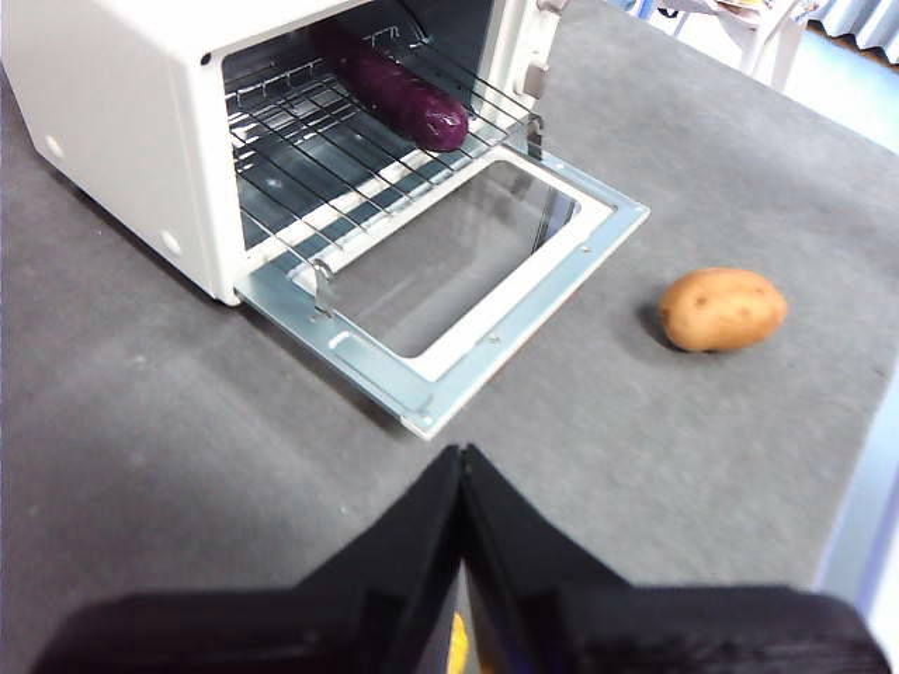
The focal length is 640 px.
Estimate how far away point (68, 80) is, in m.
0.363
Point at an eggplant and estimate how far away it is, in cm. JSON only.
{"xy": [395, 91], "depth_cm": 49.9}
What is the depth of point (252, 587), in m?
0.339
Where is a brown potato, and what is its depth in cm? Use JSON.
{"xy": [721, 309], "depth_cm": 46.1}
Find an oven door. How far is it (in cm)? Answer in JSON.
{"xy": [464, 267], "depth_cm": 51.3}
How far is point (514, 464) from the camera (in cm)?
41.1
